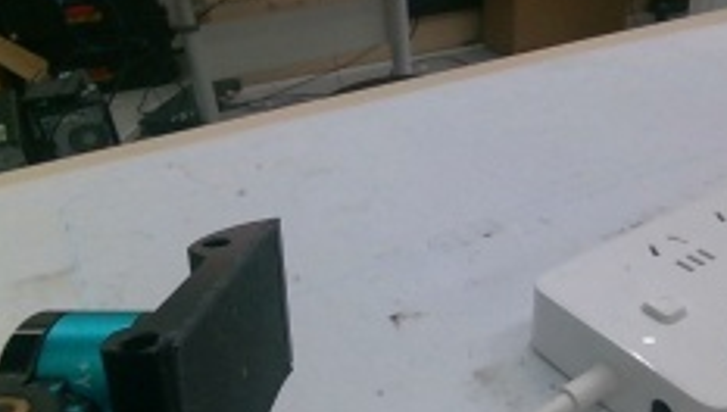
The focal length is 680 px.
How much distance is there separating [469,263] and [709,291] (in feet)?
0.372

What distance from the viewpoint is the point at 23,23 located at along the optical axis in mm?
2571

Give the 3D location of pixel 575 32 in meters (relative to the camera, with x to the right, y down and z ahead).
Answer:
(0.848, -0.690, 2.664)

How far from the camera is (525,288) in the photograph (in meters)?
0.291

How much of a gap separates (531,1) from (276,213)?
2404 millimetres

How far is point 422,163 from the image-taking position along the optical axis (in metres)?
0.411

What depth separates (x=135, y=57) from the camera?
104.90 inches

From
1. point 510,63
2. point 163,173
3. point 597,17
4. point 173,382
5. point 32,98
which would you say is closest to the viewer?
point 173,382

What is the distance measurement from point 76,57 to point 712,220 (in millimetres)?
2686

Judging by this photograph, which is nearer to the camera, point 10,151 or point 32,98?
point 10,151

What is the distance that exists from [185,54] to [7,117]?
44.3 cm

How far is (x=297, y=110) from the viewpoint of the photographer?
51.4cm

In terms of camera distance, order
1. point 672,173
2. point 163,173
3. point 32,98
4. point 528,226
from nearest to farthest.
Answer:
point 528,226
point 672,173
point 163,173
point 32,98

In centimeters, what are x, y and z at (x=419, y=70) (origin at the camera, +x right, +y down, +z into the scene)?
(22.0, -50.8, 259.2)

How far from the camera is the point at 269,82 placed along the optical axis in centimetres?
250.7

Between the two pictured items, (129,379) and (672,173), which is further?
(672,173)

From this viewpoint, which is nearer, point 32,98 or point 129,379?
point 129,379

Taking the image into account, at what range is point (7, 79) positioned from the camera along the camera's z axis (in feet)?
7.491

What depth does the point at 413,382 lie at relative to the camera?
0.249m

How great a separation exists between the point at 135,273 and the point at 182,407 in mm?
283

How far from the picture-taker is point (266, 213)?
1.239 ft

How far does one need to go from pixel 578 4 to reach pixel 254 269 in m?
2.779

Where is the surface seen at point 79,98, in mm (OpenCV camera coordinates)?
(-636, -240, 1659)
